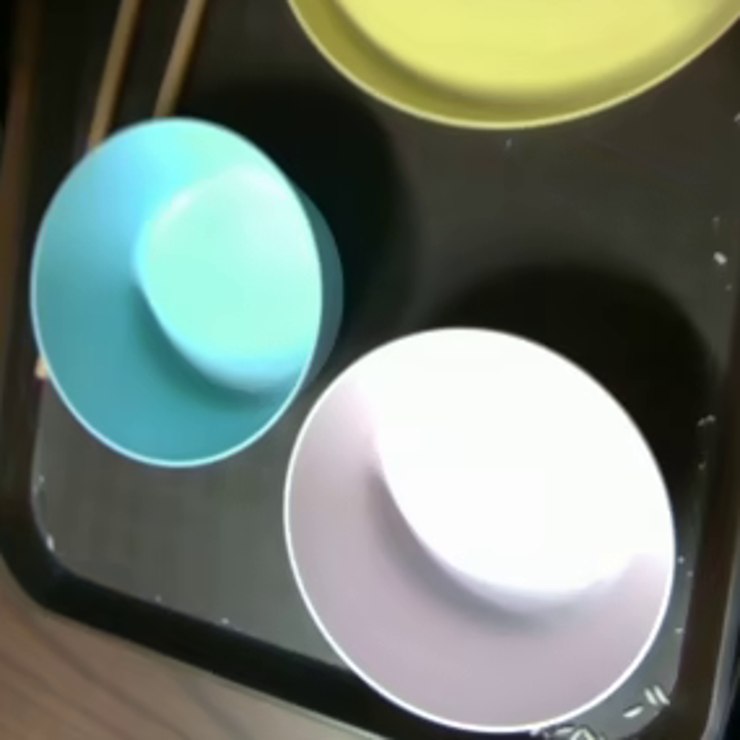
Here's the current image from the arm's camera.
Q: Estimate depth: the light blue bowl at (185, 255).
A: 13.4 inches
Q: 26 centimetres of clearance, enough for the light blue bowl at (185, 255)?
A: Yes
